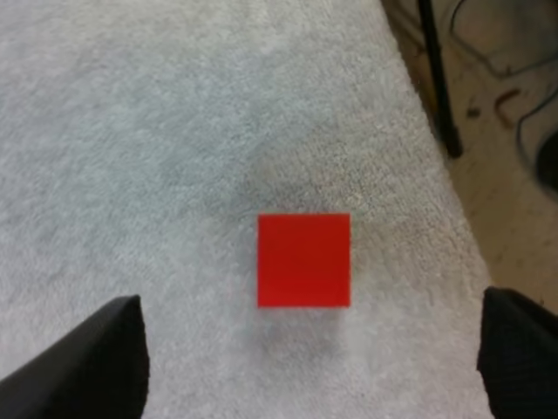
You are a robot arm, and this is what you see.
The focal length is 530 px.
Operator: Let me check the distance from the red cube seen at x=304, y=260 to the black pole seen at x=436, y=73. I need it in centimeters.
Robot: 79.4 cm
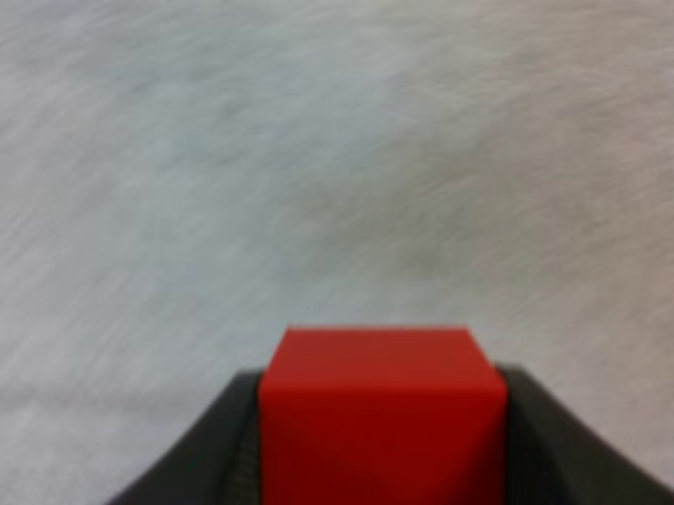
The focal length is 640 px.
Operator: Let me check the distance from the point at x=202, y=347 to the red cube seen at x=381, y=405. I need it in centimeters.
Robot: 17.5 cm
